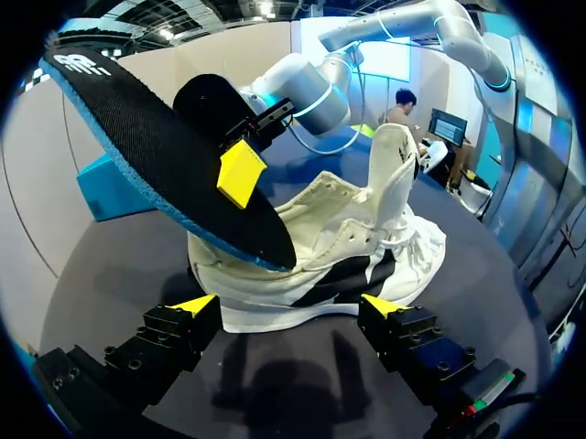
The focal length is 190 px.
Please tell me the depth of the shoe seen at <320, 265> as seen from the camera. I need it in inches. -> 4.9 in
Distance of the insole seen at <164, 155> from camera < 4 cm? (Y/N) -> N
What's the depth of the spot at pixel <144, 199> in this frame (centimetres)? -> 31.9 cm
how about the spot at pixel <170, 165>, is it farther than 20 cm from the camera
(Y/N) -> N
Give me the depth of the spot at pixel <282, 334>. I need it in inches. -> 6.6 in
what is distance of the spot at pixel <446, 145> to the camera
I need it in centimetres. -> 173.9 cm
